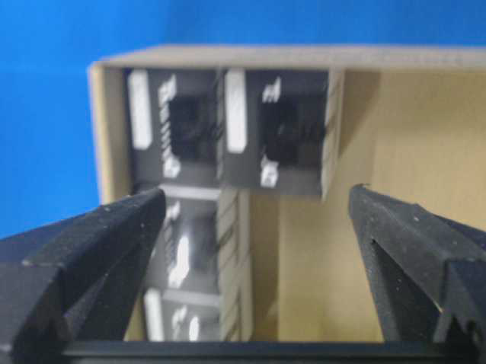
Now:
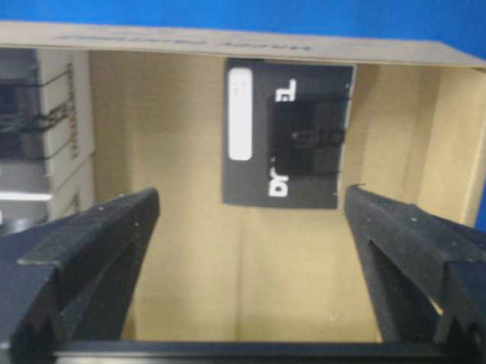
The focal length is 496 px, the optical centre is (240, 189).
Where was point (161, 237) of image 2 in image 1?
[307, 240]
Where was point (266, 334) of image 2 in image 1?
hidden
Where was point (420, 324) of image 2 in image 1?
on the gripper
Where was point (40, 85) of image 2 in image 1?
[217, 99]
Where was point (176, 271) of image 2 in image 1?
[319, 274]
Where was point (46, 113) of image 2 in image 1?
[219, 123]
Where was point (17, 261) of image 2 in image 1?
on the gripper
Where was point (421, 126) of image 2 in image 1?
out of view
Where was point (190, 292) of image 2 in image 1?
[332, 295]
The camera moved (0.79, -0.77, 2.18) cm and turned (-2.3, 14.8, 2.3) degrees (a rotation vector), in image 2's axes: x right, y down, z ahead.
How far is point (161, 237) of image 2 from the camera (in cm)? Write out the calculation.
In image 1: (307, 240)
Lens distortion: small
Without the rotation = (307, 240) rotated by (2.3, -14.8, -2.3) degrees = (180, 220)
Shift in x = 180 - 161 = 19 px
Pixels from centre = 180 - 240 = -60 px
Depth = (focal length * move right - pixels from centre * move ahead) / shift = (496 * 0.79 - (-60) * 2.18) / 19 = (391.84 - (-130.8)) / 19 = 522.64 / 19 = 27.5 cm
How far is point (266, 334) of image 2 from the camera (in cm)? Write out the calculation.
In image 1: hidden, so can't triangulate
Depth: about 29.5 cm
